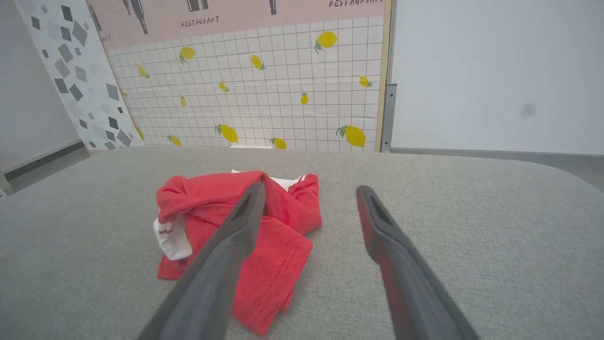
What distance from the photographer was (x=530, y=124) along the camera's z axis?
920 millimetres

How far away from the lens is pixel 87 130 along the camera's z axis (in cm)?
139.1

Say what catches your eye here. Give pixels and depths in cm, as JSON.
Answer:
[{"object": "garment", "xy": [203, 230], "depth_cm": 20.4}]

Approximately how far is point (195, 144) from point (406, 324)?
4.208ft

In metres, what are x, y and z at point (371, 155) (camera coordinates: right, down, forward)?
(0.129, -0.025, 0.441)

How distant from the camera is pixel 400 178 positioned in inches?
14.03

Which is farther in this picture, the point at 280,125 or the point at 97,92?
the point at 97,92

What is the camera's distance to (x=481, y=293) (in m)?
0.195

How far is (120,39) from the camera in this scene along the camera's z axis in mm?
1008

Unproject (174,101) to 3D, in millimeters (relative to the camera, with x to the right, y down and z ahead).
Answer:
(-612, -321, 1095)

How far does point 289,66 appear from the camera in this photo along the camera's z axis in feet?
2.886

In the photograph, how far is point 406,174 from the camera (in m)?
0.367

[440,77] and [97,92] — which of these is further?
[97,92]

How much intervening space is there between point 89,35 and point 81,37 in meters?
0.060

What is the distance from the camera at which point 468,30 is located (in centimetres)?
83.0

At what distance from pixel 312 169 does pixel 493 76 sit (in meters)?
0.931

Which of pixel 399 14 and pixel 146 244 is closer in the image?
pixel 146 244

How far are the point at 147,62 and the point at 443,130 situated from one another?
4.457ft
